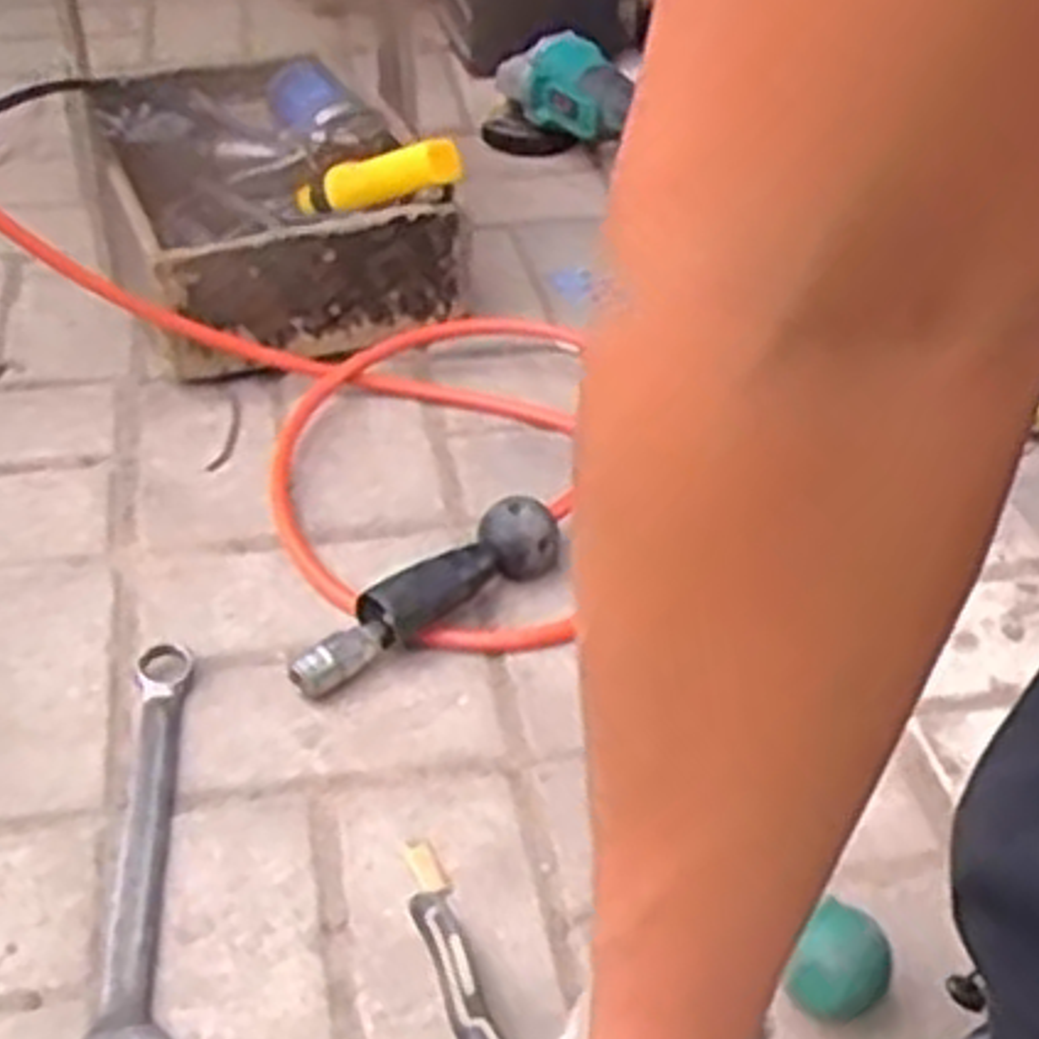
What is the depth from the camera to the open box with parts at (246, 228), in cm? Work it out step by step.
Edges: (119, 205), (458, 205)
Real size across the line of sight ≈ 25.1 cm
Size in pixels = 458 - 119 = 339 px
Focal length ≈ 1450 px
Depth = focal length · real size / size in pixels = 1450 · 25.1 / 339 = 107.4 cm
